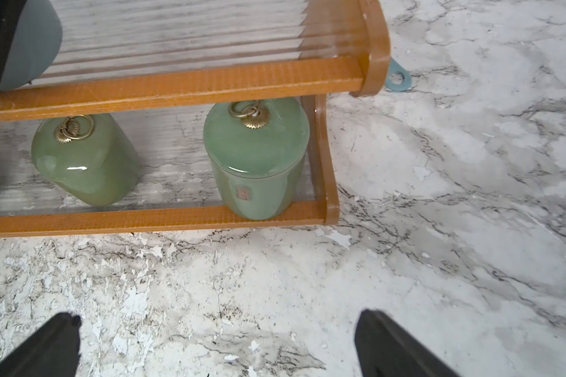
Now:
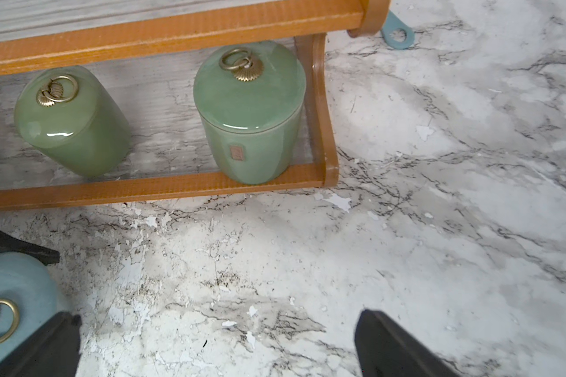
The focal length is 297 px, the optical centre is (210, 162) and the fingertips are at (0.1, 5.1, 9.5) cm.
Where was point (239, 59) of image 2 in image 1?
[247, 107]
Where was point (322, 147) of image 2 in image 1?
[324, 187]
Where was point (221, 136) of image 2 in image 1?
[229, 178]
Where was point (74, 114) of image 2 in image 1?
[89, 150]
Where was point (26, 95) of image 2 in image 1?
[43, 128]
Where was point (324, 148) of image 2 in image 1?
[326, 188]
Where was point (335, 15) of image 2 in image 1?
[338, 80]
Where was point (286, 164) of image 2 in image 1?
[289, 201]
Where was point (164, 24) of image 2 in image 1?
[181, 80]
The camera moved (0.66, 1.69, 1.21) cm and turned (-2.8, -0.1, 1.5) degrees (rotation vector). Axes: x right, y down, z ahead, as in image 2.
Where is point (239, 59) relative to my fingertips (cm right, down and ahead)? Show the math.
Match in image 1: (247, 107)
Lens distortion: small, but non-square pixels can throw off triangulation
Depth by eye ≈ 19.9 cm
Right of the camera ≈ 2.0 cm
Down from the camera ≈ -6.4 cm
From the fingertips = (right, down, depth) - fingertips = (2.0, -6.4, 19.9) - (0.1, 5.1, 9.5) = (1.9, -11.5, 10.4) cm
Would the fingertips close on that exact spot? no
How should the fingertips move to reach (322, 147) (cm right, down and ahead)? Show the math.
Match in image 1: (324, 187)
Lens distortion: small, but non-square pixels can throw off triangulation
Depth by eye ≈ 25.3 cm
Right of the camera = (x - centre x) * depth / focal length = (322 - 210) * 25.3 / 297 = 9.5 cm
Down from the camera = (y - centre y) * depth / focal length = (147 - 162) * 25.3 / 297 = -1.3 cm
From the fingertips = (right, down, depth) - fingertips = (9.5, -1.3, 25.3) - (0.1, 5.1, 9.5) = (9.4, -6.4, 15.8) cm
Would the fingertips close on that exact spot? no
